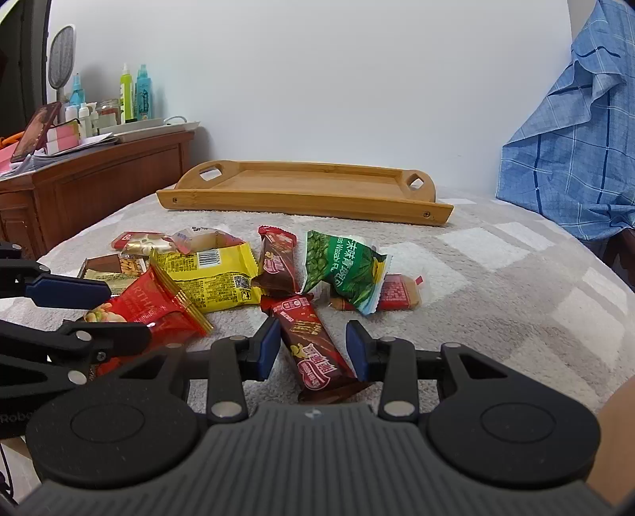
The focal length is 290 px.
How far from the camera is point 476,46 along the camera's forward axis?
509 mm

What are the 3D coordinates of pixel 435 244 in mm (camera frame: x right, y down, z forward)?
(124, -9, 287)

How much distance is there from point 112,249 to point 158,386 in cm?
28.8

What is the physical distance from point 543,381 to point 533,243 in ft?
0.807

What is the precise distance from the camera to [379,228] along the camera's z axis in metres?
0.318

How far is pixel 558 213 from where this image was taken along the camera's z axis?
0.469 m

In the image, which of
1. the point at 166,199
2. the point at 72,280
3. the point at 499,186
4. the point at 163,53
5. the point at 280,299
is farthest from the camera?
the point at 163,53

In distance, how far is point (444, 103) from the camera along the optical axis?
60.0 cm

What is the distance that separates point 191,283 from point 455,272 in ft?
0.707

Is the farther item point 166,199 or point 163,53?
point 163,53

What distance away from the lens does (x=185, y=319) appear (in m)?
0.162

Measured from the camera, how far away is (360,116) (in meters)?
0.661

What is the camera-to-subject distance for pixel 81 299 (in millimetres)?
134

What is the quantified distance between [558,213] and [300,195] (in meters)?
0.555

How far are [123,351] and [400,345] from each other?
0.394 ft

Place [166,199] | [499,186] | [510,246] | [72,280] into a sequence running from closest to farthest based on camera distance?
1. [72,280]
2. [510,246]
3. [166,199]
4. [499,186]

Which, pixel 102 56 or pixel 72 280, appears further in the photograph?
pixel 102 56

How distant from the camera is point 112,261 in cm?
22.9

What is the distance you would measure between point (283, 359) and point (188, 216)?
25.8 cm

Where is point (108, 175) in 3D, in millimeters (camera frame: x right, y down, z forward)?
(-388, -146, 446)

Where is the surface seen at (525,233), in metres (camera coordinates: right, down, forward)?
(0.299, -0.027, 0.341)

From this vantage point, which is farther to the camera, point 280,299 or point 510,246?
point 510,246

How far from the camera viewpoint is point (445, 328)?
18.1 centimetres
